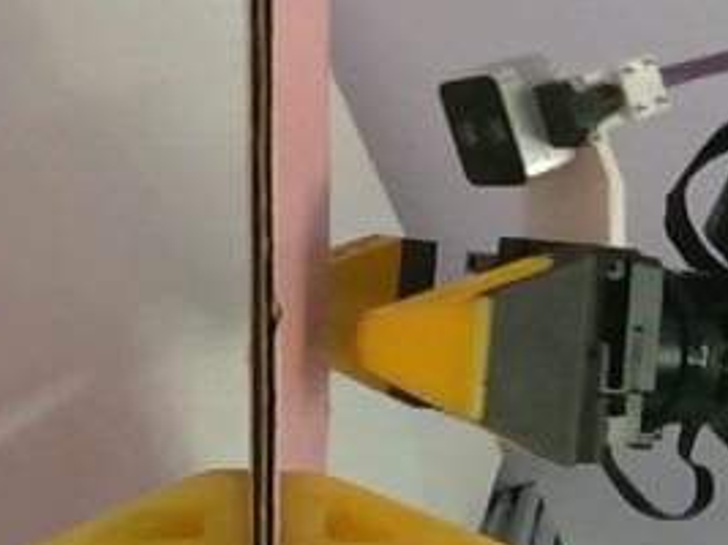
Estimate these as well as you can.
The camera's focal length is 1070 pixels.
Measured in 3D, the distance from the point at column 530, row 113 to the point at column 377, row 34 is 16 inches.
Behind the point at column 530, row 113, at a greater camera distance, sits the point at column 211, row 96, by 7 inches.
In camera coordinates, the point at column 647, row 162 has a depth of 29 inches.
Comparing the point at column 69, row 156 with the point at column 516, row 273, the object at greater depth is the point at column 69, row 156.
The depth at the point at column 402, row 486 is 23 inches.
The actual distance between the point at column 516, row 273 and the point at column 69, row 156 is close to 7 inches.
By my estimate, the point at column 377, row 34 is 29 inches from the camera.
Taking depth into account, the point at column 211, row 96 and the point at column 402, row 486 are 9 inches apart.
